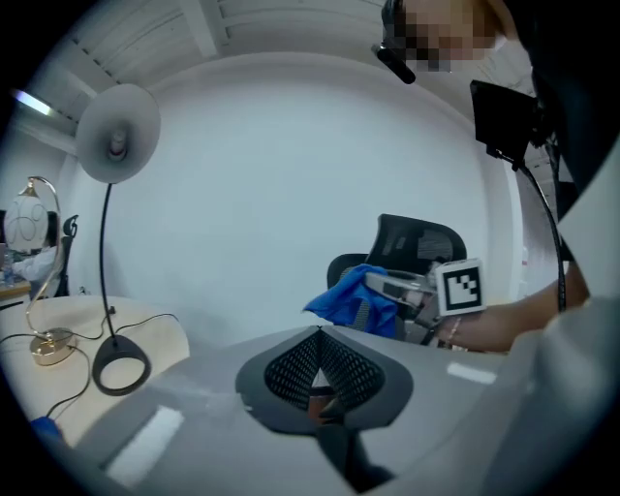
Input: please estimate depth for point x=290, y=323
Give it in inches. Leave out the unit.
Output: 29.3
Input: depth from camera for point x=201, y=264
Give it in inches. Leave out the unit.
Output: 28.6
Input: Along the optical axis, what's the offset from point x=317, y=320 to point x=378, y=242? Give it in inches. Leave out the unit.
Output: -15.4
